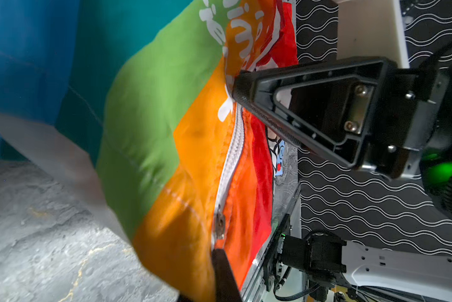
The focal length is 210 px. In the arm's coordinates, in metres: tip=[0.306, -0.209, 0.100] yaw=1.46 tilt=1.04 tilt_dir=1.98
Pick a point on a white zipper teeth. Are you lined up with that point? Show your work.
White zipper teeth: pixel (236, 145)
Spot straight below the gripper: (101, 215)
Offset right in the picture ≈ 0.052 m
Offset up in the picture ≈ 0.044 m
Picture right, in the arm's axes = (cos(yaw), sin(yaw)) = (cos(1.46), sin(1.46)) = (0.111, 0.994)
Picture up, in the arm's axes = (-sin(yaw), cos(yaw)) = (-0.994, 0.111)
Move = offset right × picture right + offset up × picture up = 0.052 × (0.111, 0.994) + 0.044 × (-0.994, 0.111) = (-0.038, 0.057) m
New position = tip + move = (0.306, -0.209) + (-0.038, 0.057) = (0.268, -0.152) m
Distance to move = √((-0.038)² + 0.057²) = 0.069 m
Lined up (within 0.02 m)? 0.069 ≥ 0.02, so no
